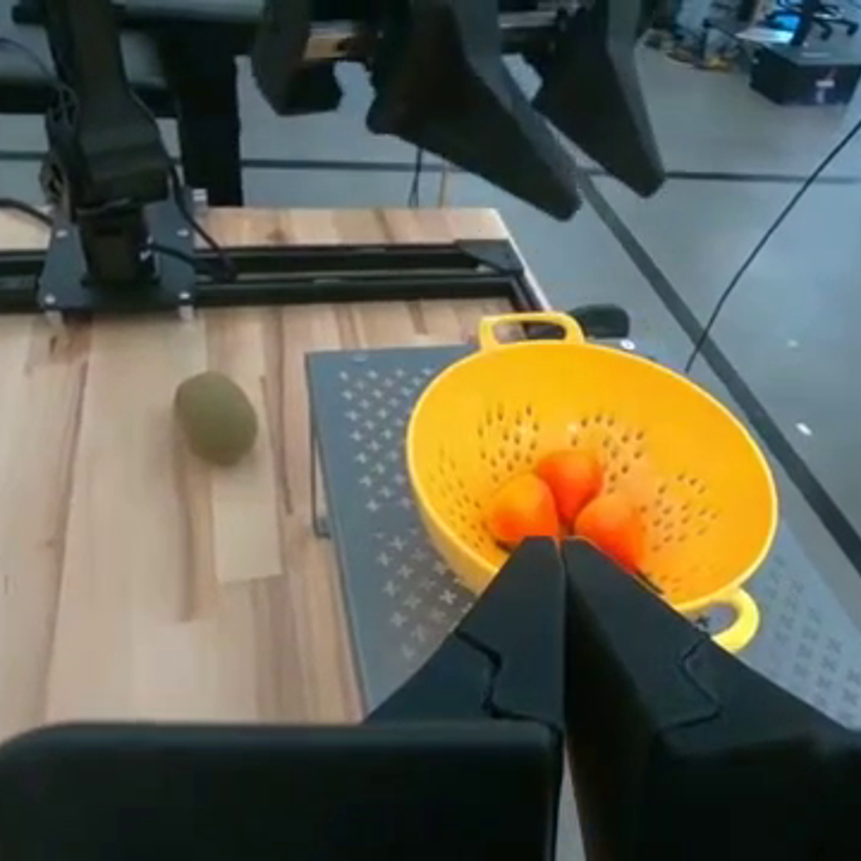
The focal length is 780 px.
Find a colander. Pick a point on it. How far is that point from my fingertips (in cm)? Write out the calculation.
Where the fingertips would meet: pixel (568, 566), depth ≈ 10.9 cm
Colander: pixel (529, 398), depth ≈ 37.9 cm
Ahead = object depth - fingertip depth = 37.9 - 10.9 = 27.0 cm
Right of the fingertips ≈ 0.7 cm
Down from the fingertips ≈ -3.6 cm
Distance = √(ahead² + right² + down²) = √(27.0² + 0.7² + (-3.6)²) = 27.2 cm
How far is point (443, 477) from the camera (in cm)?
33.8
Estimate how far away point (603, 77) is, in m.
0.298
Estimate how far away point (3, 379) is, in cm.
60.7
